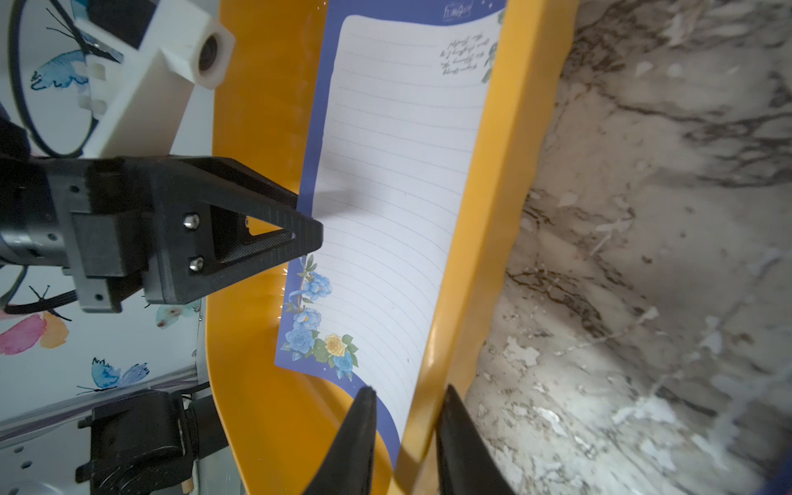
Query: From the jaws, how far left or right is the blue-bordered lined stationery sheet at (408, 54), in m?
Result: Right: 0.004 meters
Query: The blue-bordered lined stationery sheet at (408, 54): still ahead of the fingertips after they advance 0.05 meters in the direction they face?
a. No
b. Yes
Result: b. Yes
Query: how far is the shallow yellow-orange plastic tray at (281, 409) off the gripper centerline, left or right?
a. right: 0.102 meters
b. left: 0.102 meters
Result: b. left: 0.102 meters
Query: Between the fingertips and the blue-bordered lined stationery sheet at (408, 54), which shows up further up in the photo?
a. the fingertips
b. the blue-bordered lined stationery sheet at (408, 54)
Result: b. the blue-bordered lined stationery sheet at (408, 54)
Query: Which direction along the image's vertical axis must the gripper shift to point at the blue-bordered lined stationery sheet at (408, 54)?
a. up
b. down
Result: a. up
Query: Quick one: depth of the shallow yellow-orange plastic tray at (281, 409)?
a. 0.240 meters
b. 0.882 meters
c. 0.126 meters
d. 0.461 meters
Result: a. 0.240 meters
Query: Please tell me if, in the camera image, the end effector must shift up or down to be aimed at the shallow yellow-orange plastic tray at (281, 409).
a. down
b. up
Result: a. down
